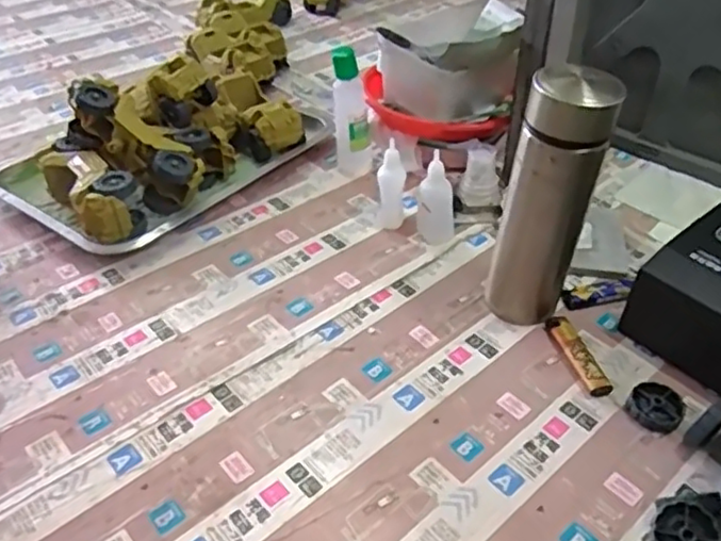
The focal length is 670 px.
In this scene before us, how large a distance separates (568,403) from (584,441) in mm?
35

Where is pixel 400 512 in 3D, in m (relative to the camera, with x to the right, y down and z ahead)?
(0.027, 0.162, 0.452)

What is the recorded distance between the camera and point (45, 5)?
1367mm

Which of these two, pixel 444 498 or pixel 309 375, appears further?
pixel 309 375

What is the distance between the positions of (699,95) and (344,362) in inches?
19.14

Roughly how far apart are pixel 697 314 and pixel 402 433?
255 mm

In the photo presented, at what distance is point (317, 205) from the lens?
72.9cm

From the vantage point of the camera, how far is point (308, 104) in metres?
0.948

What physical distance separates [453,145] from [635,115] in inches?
8.80

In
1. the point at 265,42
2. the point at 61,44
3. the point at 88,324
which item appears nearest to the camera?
the point at 88,324

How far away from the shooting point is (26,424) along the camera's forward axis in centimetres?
50.7

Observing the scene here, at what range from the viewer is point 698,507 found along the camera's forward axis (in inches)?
16.26

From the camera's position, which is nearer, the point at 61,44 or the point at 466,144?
the point at 466,144

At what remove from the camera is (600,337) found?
576 millimetres

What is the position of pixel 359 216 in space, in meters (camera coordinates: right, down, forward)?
(-0.001, -0.057, 0.720)

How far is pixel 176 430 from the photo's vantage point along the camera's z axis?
1.645ft

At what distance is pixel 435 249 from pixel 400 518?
286mm

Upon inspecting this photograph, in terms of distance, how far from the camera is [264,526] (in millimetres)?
441

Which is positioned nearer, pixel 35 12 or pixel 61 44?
pixel 61 44

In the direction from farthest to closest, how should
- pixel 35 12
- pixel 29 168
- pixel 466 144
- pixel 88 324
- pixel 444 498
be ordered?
1. pixel 35 12
2. pixel 29 168
3. pixel 466 144
4. pixel 88 324
5. pixel 444 498

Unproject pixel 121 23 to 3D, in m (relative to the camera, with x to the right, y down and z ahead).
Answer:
(-0.448, -0.463, 1.267)

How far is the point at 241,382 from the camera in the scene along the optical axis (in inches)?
21.02

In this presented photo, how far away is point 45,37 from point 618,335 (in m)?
1.103
